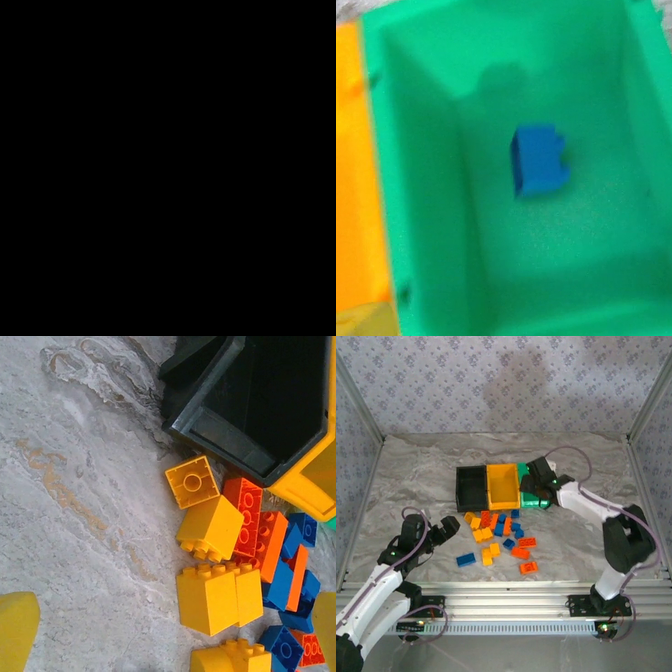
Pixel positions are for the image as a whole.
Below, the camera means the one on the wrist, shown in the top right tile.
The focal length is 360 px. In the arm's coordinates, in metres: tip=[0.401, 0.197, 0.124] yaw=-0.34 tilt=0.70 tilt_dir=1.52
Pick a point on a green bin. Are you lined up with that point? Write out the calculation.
Green bin: pixel (630, 145)
Spot straight below the gripper: (583, 289)
Gap right in the image ≈ 0.030 m
Gap up in the image ≈ 0.076 m
Image right, in the arm's axes = (cos(yaw), sin(yaw)) = (cos(-0.34), sin(-0.34)) = (0.943, -0.333)
Image up, in the arm's axes = (-sin(yaw), cos(yaw)) = (0.333, 0.943)
Move = gap right · image right + gap up · image up = 0.030 · (0.943, -0.333) + 0.076 · (0.333, 0.943) = (0.054, 0.062) m
Goal = tip + move = (0.401, 0.197) + (0.054, 0.062) = (0.455, 0.259) m
Distance to move = √(0.054² + 0.062²) = 0.082 m
Lined up (within 0.02 m)? 0.082 ≥ 0.02, so no
